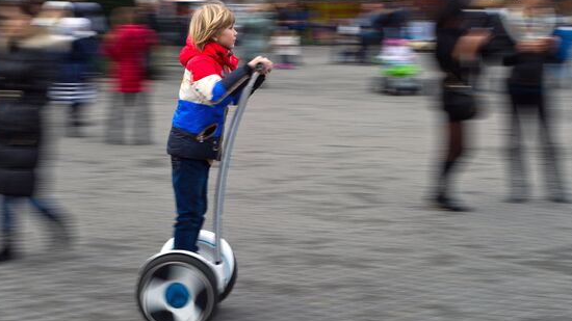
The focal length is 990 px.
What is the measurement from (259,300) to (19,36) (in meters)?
2.30

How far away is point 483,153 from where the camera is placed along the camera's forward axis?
1104 centimetres

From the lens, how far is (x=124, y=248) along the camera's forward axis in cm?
661

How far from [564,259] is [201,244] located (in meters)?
2.52

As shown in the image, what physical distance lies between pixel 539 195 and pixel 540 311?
351cm

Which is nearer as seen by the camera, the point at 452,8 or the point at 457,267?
the point at 457,267

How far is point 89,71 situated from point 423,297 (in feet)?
28.1

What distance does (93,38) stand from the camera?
1470cm

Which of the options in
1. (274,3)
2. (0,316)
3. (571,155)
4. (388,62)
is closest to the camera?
(0,316)

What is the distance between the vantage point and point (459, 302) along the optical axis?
5391 mm

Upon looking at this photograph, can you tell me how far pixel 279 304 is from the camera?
17.6 feet

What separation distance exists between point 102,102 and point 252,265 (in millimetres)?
10888

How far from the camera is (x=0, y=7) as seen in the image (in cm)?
698

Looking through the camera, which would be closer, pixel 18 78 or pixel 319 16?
pixel 18 78

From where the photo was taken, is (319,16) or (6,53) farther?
(319,16)

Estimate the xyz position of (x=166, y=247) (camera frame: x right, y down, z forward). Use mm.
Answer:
(-624, 458, 5177)

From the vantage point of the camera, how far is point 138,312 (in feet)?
17.0

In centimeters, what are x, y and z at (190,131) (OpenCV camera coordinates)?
(-47, -14, 485)

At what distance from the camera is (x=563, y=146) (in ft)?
37.2

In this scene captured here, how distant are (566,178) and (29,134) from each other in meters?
5.40

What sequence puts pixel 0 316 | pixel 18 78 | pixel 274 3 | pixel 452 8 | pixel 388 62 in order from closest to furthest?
1. pixel 0 316
2. pixel 18 78
3. pixel 452 8
4. pixel 388 62
5. pixel 274 3

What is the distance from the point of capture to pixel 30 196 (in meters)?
6.29

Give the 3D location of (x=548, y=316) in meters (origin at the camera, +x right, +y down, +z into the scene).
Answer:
(1.37, 0.81, 5.14)
